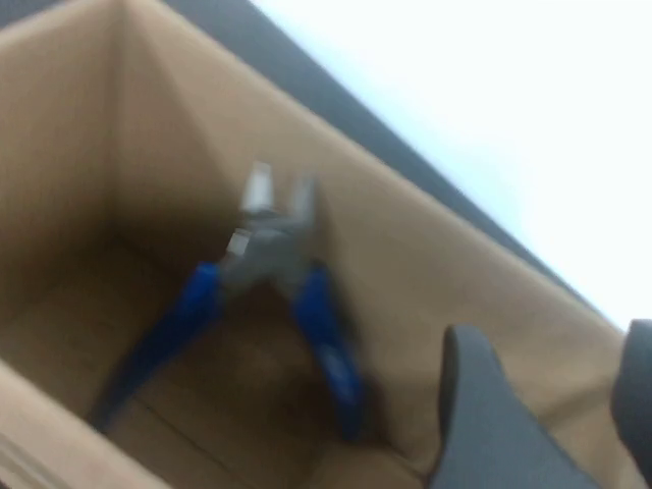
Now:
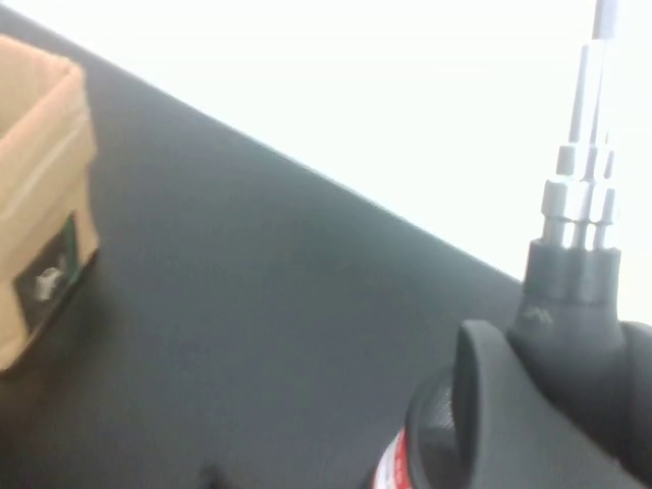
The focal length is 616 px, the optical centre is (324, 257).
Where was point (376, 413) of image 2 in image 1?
out of view
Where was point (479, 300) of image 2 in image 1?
out of view
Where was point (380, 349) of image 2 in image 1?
out of view
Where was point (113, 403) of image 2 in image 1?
out of view
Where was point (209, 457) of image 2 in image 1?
out of view
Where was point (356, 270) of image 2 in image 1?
out of view
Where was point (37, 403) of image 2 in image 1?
out of view
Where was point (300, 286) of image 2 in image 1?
out of view
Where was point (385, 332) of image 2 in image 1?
out of view
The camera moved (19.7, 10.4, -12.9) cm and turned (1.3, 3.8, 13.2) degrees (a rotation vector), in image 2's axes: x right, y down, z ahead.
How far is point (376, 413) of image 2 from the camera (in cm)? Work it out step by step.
Match in image 1: out of view, so can't triangulate
Depth ≈ 36.5 cm
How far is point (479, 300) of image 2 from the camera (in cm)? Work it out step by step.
Match in image 1: out of view, so can't triangulate
Depth ≈ 43.7 cm
